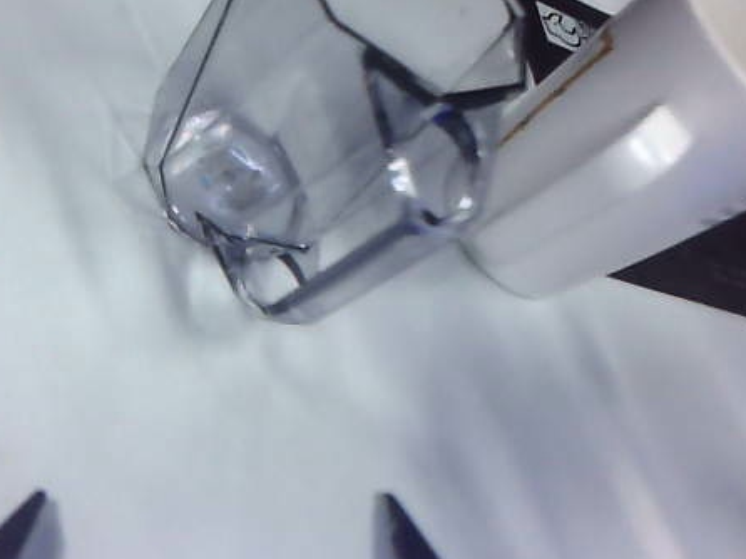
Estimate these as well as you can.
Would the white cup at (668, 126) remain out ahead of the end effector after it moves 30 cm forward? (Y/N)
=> N
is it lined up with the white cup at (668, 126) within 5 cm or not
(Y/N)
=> N
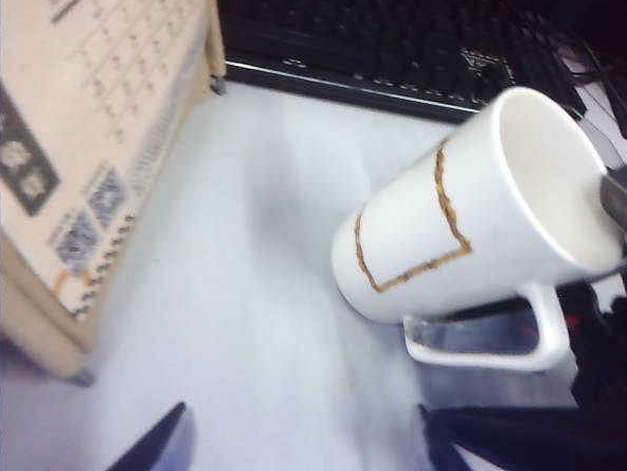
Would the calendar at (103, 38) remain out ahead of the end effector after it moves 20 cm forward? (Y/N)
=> N
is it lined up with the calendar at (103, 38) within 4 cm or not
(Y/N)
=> N
